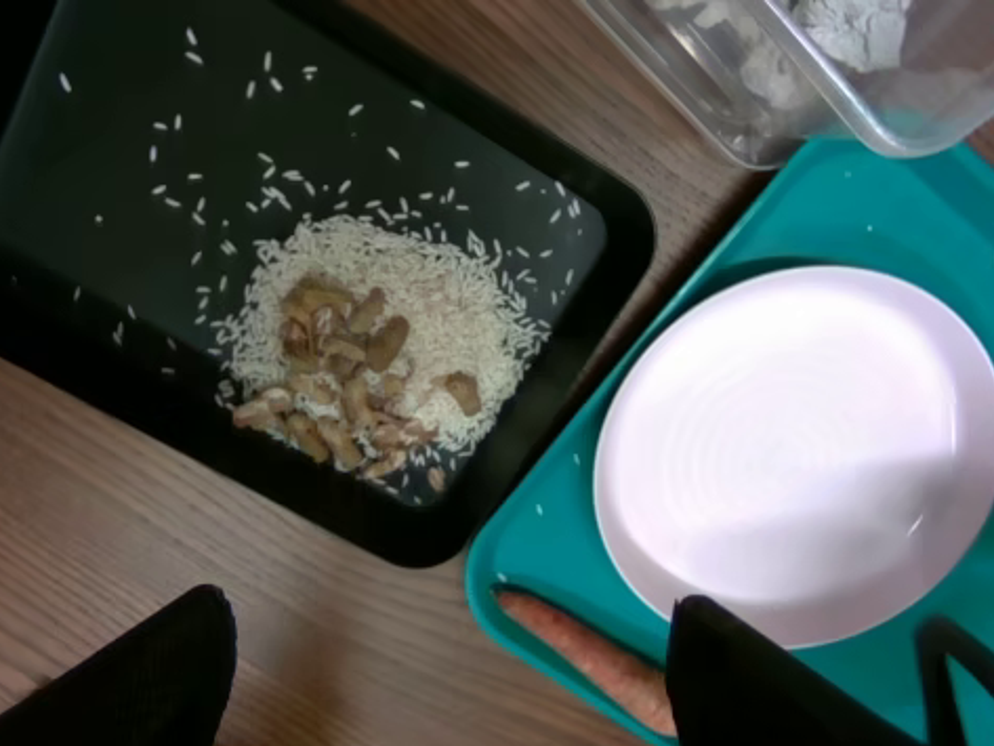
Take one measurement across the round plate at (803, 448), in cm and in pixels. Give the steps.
Real span ≈ 18.6 cm
Opposite edges: (613, 405), (992, 500)
Span in the image = √((992 − 613)² + (500 − 405)²) = 391 px
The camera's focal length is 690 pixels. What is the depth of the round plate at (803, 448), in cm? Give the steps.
Distance from the camera = focal length × real span ÷ span in the image = 690 × 18.6 ÷ 391 = 32.8 cm
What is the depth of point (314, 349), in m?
0.30
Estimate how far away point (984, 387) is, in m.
0.30
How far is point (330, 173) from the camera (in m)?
0.29
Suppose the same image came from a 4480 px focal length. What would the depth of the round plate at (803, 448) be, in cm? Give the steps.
Distance from the camera = focal length × real span ÷ span in the image = 4480 × 18.6 ÷ 391 = 213.1 cm
